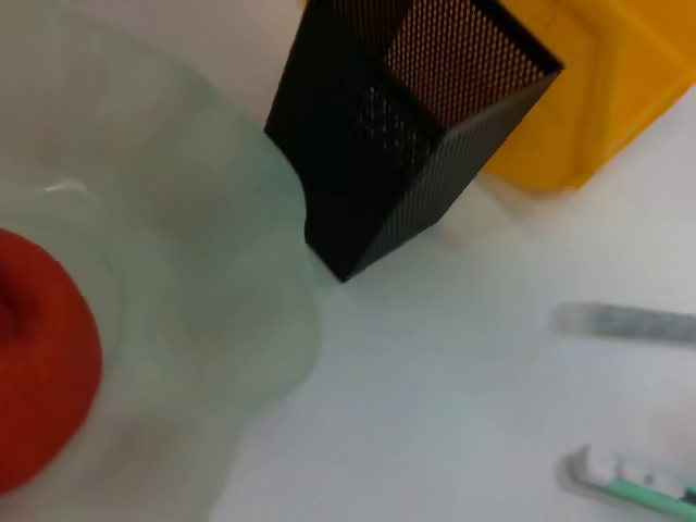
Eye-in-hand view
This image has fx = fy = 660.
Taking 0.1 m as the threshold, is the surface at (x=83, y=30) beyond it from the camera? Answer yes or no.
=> yes
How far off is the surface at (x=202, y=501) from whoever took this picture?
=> 0.239 m
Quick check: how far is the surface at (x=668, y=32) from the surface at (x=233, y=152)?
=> 0.274 m
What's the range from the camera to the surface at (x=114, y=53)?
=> 0.267 m
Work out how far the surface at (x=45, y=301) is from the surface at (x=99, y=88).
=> 0.104 m
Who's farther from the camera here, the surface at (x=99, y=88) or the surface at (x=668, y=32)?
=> the surface at (x=668, y=32)
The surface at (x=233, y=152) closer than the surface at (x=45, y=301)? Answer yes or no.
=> no
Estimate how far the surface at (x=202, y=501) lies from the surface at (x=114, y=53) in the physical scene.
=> 0.176 m
